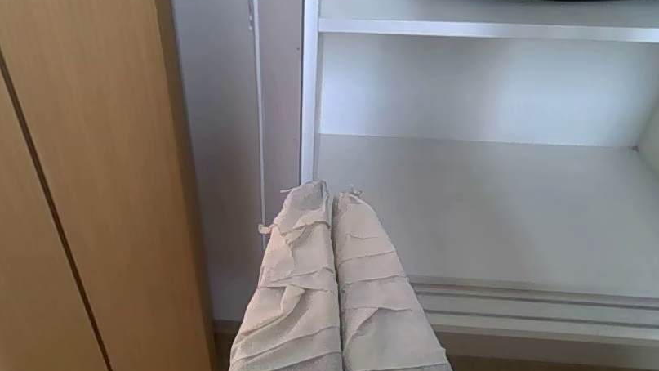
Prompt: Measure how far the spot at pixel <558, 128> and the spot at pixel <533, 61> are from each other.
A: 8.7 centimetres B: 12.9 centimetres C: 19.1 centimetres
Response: C

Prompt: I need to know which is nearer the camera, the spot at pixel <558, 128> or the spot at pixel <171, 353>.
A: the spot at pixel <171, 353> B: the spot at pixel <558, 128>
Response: A

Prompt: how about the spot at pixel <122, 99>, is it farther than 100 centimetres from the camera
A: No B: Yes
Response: A

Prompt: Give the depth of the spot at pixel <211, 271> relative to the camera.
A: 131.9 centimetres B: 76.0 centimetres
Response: B

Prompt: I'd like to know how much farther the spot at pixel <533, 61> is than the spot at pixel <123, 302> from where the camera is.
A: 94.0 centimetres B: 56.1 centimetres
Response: B

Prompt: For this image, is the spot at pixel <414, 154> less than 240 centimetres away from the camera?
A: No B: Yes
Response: B

